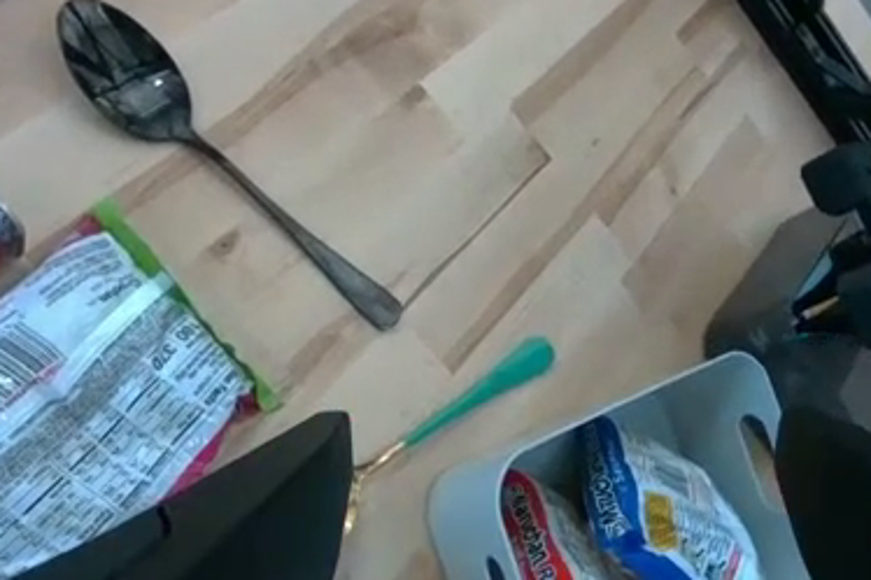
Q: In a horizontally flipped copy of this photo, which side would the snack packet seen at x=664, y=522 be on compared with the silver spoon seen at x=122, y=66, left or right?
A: Left
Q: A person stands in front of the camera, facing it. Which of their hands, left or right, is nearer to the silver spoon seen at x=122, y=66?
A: Right
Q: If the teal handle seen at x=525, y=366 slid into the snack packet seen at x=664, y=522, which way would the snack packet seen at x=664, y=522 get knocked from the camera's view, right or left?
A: Right
